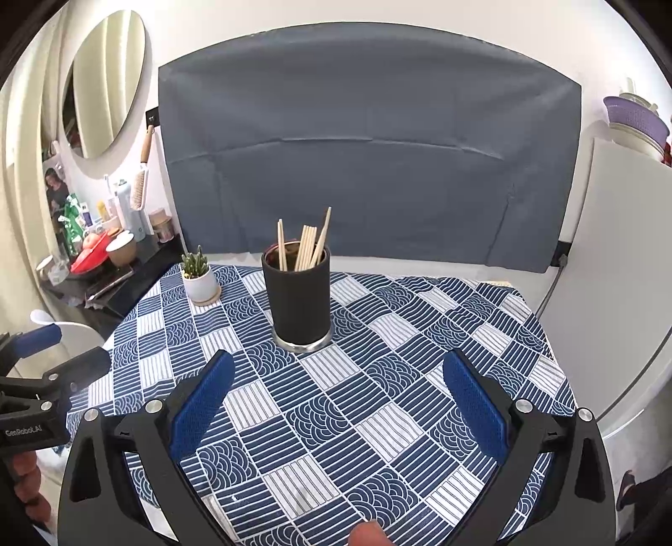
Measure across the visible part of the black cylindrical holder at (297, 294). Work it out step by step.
Actual size: about 19.3 cm
Edge pixels: (295, 242), (297, 352)
Size in pixels = sqrt((297 - 295)^2 + (352 - 242)^2) = 110 px
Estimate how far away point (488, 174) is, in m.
0.511
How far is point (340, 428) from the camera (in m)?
0.321
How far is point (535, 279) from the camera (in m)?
0.647
